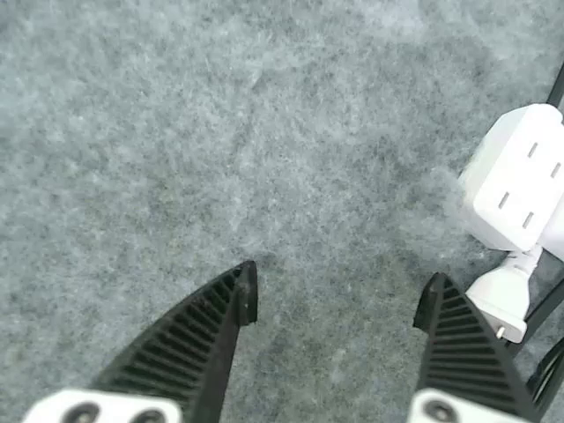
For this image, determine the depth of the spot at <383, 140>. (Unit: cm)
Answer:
Around 14.3 cm.
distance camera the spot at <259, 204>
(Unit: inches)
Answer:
The depth is 5.2 in.
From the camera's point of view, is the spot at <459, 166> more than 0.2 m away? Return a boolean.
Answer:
False
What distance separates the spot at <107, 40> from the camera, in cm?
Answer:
Roughly 12.1 cm.
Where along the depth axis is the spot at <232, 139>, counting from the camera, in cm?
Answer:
I'd say 13.0 cm.
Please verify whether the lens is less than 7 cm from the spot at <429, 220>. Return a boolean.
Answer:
False
